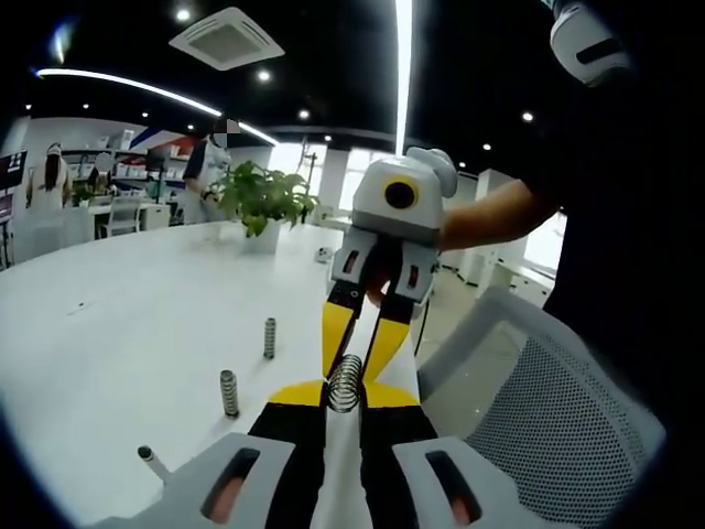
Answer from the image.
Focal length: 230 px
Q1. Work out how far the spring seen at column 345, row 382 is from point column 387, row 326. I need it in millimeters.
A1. Approximately 46 mm.

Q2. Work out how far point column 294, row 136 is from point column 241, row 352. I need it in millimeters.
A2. Approximately 5833 mm.

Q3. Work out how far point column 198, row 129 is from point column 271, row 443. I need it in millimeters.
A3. Approximately 6042 mm.

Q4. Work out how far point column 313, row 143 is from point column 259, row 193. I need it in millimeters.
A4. Approximately 5264 mm.

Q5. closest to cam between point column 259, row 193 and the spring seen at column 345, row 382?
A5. The spring seen at column 345, row 382.

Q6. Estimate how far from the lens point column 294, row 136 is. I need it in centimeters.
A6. Approximately 485 cm.

